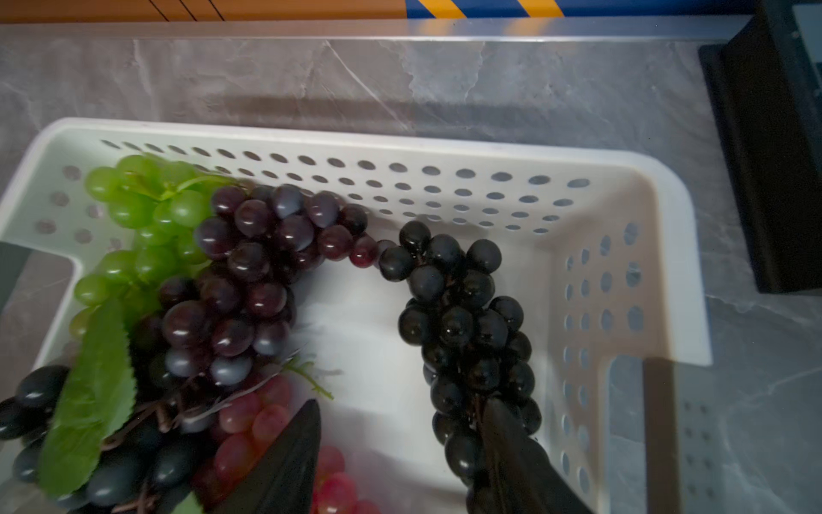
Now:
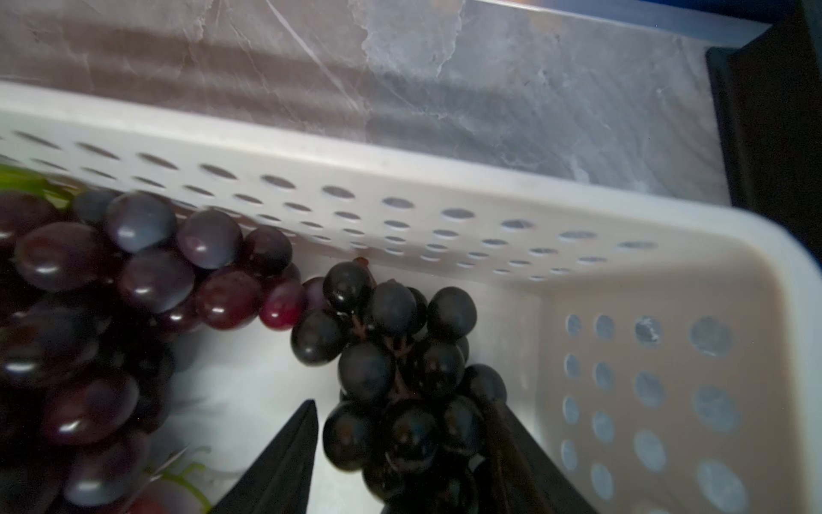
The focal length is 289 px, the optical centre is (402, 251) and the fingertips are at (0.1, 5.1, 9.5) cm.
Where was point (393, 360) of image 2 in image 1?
[444, 278]
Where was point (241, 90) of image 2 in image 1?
[329, 126]
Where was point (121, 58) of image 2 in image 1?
[257, 115]
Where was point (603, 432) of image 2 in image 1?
[584, 325]
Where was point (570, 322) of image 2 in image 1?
[568, 262]
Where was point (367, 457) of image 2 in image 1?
[425, 338]
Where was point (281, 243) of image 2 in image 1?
[361, 214]
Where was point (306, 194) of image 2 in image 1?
[380, 172]
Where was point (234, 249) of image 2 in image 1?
[336, 216]
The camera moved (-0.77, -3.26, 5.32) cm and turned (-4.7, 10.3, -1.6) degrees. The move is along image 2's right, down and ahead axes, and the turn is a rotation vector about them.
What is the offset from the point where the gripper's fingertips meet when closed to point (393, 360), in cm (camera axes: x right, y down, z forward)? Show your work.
Same point in image 1: (444, 278)
Lens distortion: small
Corrected for the turn = (444, 278) rotated by (4.7, -10.3, 1.6) degrees = (391, 254)
Disparity in y = 254 - 360 = -106 px
Pixels from centre = 254 - 251 = 3 px
Depth = (focal length · move down - pixels from centre · move ahead) / disparity = (289 · (-3.26) - 3 · 5.32) / (-106) = (-942.14 - 15.96) / (-106) = -958.1 / (-106) = 9.0 cm
Right of the camera ≈ -0.3 cm
Down from the camera ≈ 3.2 cm
Offset = (right, down, depth) - fingertips = (-0.3, 3.2, 9.0) - (0.1, 5.1, 9.5) = (-0.4, -1.9, -0.5) cm
Would the fingertips close on that exact spot? no
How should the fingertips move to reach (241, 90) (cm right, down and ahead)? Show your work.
Same point in image 1: (329, 126)
Lens distortion: small
Corrected for the turn = (329, 126) rotated by (4.7, -10.3, 1.6) degrees = (270, 84)
Disparity in x = 270 - 241 = 29 px
Pixels from centre = 270 - 402 = -132 px
Depth = (focal length · move right - pixels from centre · move ahead) / disparity = (289 · (-0.77) - (-132) · 5.32) / 29 = (-222.53 - (-702.24)) / 29 = 479.71 / 29 = 16.5 cm
Right of the camera ≈ -9.2 cm
Down from the camera ≈ -8.6 cm
Offset = (right, down, depth) - fingertips = (-9.2, -8.6, 16.5) - (0.1, 5.1, 9.5) = (-9.3, -13.7, 7.0) cm
Would the fingertips close on that exact spot? no
